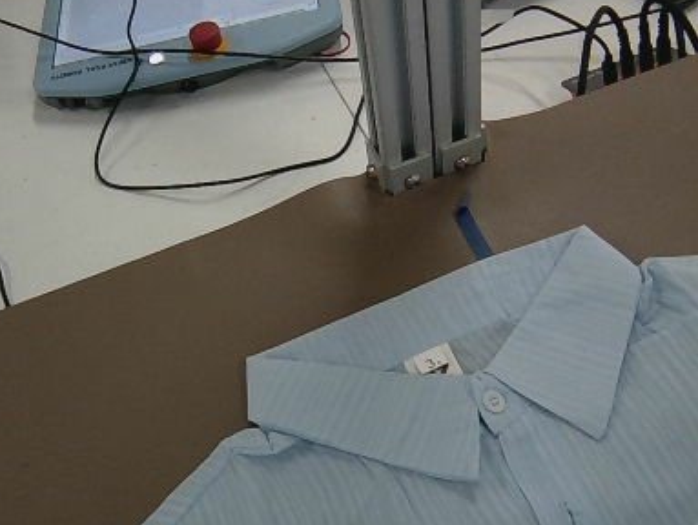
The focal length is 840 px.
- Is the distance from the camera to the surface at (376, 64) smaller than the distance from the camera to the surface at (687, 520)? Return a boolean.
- False
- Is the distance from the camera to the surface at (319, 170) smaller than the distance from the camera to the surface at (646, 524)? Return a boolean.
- False
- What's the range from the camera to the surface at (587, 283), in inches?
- Somewhere near 18.2 inches.
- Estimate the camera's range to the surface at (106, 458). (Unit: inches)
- I'd say 17.0 inches.
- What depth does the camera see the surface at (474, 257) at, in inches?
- Approximately 19.2 inches.
